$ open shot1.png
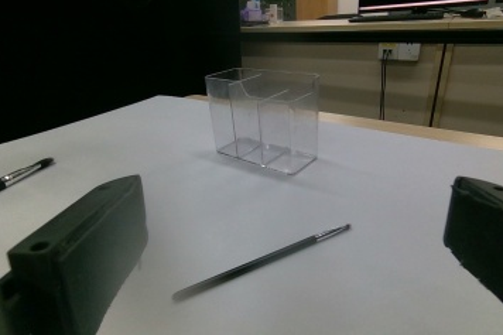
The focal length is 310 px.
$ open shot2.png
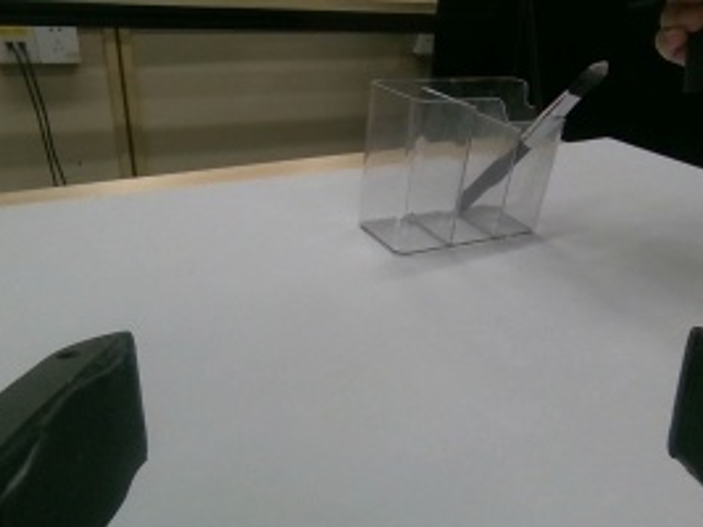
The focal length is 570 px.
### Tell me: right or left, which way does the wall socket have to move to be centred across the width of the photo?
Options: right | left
right

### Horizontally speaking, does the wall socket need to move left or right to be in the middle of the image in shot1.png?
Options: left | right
left

